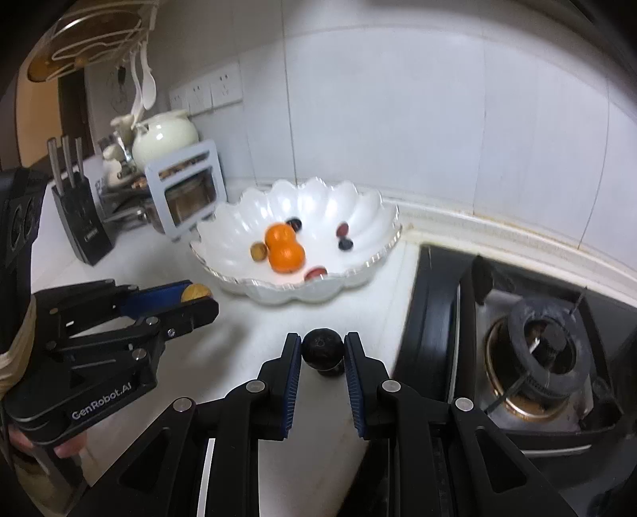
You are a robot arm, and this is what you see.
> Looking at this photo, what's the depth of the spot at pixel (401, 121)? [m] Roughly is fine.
0.32 meters.
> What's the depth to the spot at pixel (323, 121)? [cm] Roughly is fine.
37 centimeters.
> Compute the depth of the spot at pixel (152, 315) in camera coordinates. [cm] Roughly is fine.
10 centimeters.
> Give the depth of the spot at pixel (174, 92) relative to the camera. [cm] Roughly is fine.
41 centimeters.
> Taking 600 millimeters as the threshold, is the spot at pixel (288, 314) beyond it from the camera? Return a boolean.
False
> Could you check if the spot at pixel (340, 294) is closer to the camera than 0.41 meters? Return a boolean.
True
